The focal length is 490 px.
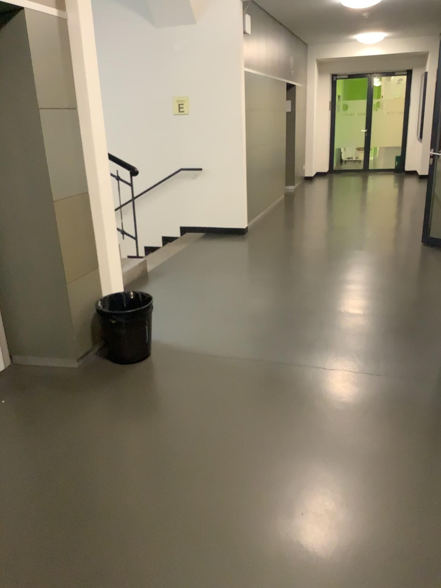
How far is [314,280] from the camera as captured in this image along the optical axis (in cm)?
468

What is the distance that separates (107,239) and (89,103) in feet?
2.84

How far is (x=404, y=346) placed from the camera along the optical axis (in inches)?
131

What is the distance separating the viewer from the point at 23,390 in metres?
2.98

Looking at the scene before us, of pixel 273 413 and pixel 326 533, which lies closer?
pixel 326 533

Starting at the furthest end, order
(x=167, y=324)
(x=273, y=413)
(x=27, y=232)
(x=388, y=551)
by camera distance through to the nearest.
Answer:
(x=167, y=324) → (x=27, y=232) → (x=273, y=413) → (x=388, y=551)

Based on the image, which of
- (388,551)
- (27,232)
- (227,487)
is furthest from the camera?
(27,232)

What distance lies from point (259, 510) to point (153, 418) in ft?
2.81

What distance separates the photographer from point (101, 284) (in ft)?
11.1

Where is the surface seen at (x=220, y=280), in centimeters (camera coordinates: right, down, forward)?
(1, -7, 480)

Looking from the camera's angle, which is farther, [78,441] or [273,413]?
[273,413]

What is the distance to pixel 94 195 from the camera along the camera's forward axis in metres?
3.21

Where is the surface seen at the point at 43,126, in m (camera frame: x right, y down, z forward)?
(-0.97, -0.89, 2.72)

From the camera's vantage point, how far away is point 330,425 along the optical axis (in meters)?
2.51

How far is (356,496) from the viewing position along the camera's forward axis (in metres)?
2.03

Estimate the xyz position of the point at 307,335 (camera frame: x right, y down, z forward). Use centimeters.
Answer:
(64, 34, 355)

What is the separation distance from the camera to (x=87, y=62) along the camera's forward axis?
298cm

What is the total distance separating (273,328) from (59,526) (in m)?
2.13

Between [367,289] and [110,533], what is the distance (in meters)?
3.17

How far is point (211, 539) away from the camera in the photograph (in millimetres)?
1848

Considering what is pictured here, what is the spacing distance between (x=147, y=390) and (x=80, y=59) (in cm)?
201

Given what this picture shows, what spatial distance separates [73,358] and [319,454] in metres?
1.71

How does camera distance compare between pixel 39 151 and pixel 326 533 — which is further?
pixel 39 151
